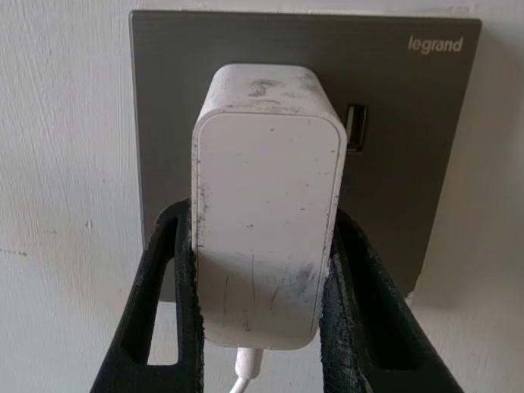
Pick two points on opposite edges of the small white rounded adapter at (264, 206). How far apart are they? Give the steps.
True size ≈ 3.1 cm
Endpoints: (191, 203), (336, 209)
Apparent size = sqrt((336 - 191)^2 + (209 - 203)^2) = 145 px
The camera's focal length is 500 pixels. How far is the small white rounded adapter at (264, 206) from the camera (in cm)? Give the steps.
Depth = focal length * true size / apparent size = 500 * 3.1 / 145 = 10.7 cm
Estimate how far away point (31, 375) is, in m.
0.212
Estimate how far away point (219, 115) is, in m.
0.098
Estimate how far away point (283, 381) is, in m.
0.193
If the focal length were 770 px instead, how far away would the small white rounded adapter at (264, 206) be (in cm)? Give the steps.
Depth = focal length * true size / apparent size = 770 * 3.1 / 145 = 16.5 cm
